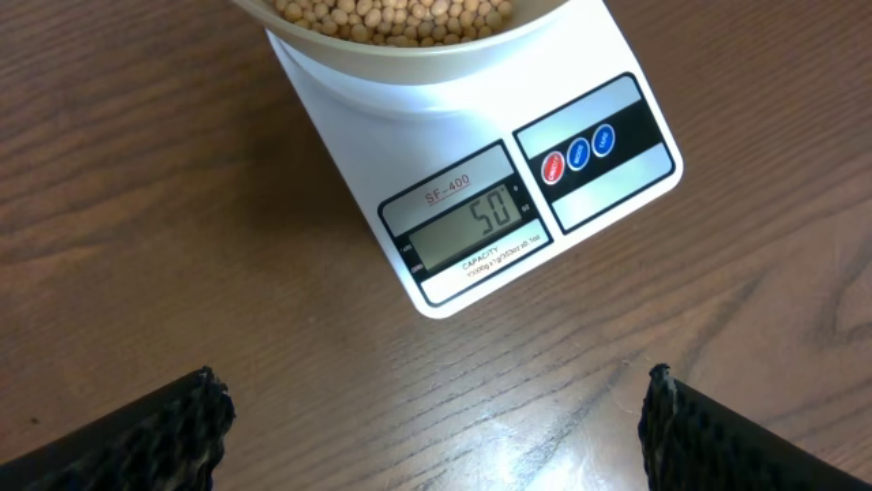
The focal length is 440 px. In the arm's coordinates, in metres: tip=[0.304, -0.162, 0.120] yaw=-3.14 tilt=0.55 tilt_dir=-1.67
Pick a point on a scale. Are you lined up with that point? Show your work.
Scale: pixel (497, 161)
Going straight down, the gripper lands at: (421, 338)
Offset right in the image: about 0.035 m
Offset up in the image: about 0.085 m
Image right, in the arm's axes = (cos(yaw), sin(yaw)) = (cos(-3.14), sin(-3.14)) = (-1.000, -0.002)
Image up, in the arm's axes = (-sin(yaw), cos(yaw)) = (0.002, -1.000)
Move = offset right * image right + offset up * image up = 0.035 * (-1.000, -0.002) + 0.085 * (0.002, -1.000) = (-0.035, -0.085) m
Goal = tip + move = (0.304, -0.162) + (-0.035, -0.085) = (0.269, -0.247) m
Length of the move = sqrt((-0.035)^2 + (-0.085)^2) = 0.092 m
Lined up (within 0.02 m)? 0.092 >= 0.02, so no
